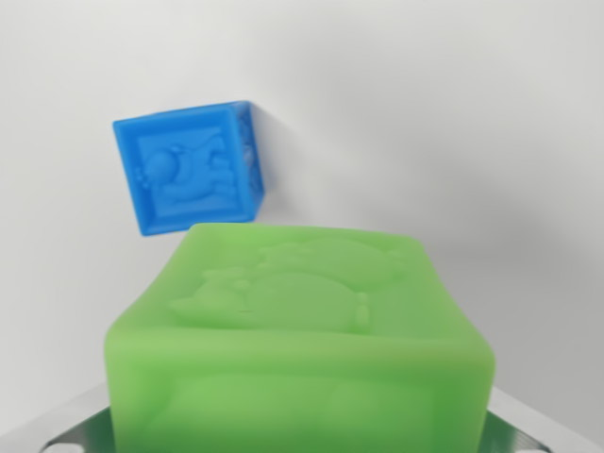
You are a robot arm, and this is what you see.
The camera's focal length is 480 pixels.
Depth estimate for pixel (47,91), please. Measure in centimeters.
25.6 centimeters
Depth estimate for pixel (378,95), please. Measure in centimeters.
25.6 centimeters
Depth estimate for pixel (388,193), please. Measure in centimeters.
27.1 centimeters
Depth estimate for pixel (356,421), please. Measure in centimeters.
7.4 centimeters
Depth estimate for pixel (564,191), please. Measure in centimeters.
27.0 centimeters
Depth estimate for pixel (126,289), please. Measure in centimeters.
28.7 centimeters
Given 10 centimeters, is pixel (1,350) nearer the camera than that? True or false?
False
